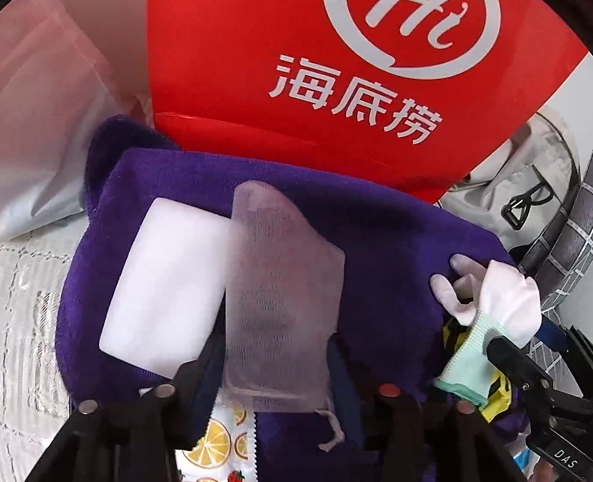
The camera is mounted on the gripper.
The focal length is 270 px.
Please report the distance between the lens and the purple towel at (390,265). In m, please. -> 0.192
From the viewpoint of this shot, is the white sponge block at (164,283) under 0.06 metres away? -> no
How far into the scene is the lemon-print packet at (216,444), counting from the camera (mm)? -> 101
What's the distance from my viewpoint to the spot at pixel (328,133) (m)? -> 0.147
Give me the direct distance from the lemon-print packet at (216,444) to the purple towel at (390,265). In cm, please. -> 16.5
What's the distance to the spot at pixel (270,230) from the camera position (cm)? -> 12.9
